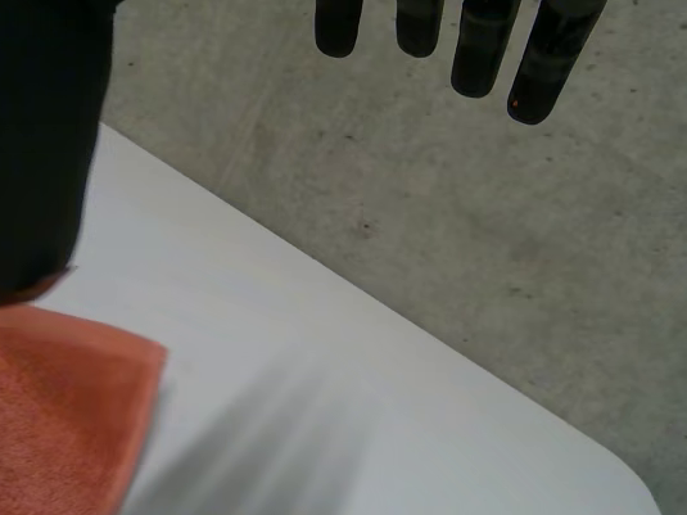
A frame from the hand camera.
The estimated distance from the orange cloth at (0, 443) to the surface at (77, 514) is 5.2 cm.
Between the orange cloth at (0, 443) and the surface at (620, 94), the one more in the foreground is the orange cloth at (0, 443).
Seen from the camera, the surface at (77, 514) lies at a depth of 23.2 cm.
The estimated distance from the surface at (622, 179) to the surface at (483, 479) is 36.8 cm.
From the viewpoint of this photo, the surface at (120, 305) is 38.1 cm away.
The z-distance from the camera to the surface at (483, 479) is 43.7 cm.
